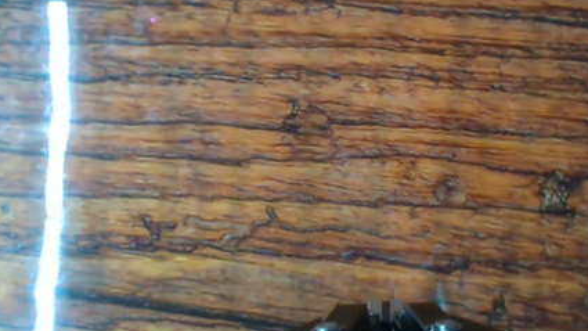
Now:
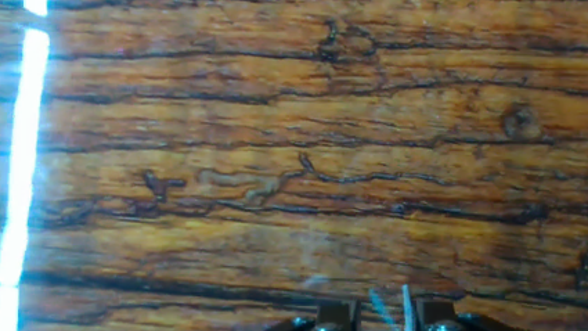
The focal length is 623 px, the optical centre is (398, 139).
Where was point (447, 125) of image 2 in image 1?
[388, 189]
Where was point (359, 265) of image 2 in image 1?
[313, 298]
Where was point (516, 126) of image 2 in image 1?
[446, 193]
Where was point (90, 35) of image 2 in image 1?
[96, 104]
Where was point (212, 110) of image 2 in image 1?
[196, 168]
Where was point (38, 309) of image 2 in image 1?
[61, 316]
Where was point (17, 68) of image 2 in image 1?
[39, 128]
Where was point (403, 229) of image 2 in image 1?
[350, 272]
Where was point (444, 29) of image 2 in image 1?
[388, 110]
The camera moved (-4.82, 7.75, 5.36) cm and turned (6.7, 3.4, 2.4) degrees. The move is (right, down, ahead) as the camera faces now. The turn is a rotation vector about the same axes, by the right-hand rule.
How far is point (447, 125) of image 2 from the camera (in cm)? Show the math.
Same point in image 1: (388, 189)
Lens distortion: small
Corrected for the turn = (388, 189) rotated by (-6.7, -3.4, -2.4) degrees = (354, 265)
Shift in y = 265 - 125 = 140 px
Pixels from centre = 265 - 139 = 126 px
Depth = (focal length * move down - pixels from centre * move ahead) / shift = (623 * 7.75 - 126 * 5.36) / 140 = (4828.25 - 675.36) / 140 = 4152.89 / 140 = 29.7 cm
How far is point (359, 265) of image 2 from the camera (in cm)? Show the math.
Same point in image 1: (313, 298)
Lens distortion: small
Corrected for the turn = (313, 298) rotated by (-6.7, -3.4, -2.4) degrees = (280, 385)
Shift in y = 385 - 265 = 120 px
Pixels from centre = 385 - 139 = 246 px
Depth = (focal length * move down - pixels from centre * move ahead) / shift = (623 * 7.75 - 246 * 5.36) / 120 = (4828.25 - 1318.56) / 120 = 3509.69 / 120 = 29.2 cm
